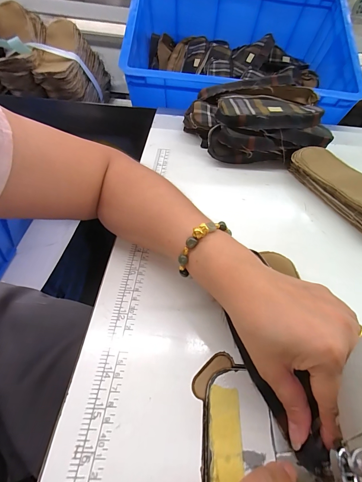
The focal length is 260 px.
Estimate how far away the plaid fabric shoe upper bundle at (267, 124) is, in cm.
47.7
